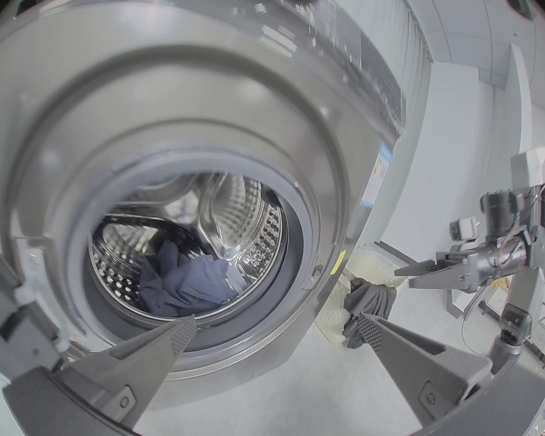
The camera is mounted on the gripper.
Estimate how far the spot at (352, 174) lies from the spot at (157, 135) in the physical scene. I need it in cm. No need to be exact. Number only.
23
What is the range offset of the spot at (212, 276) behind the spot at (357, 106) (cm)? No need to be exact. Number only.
18
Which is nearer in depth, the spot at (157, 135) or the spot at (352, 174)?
spot at (157, 135)
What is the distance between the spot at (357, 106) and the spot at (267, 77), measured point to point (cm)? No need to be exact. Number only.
12
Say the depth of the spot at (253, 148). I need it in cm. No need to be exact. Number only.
15
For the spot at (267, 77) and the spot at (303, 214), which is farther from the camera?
spot at (303, 214)
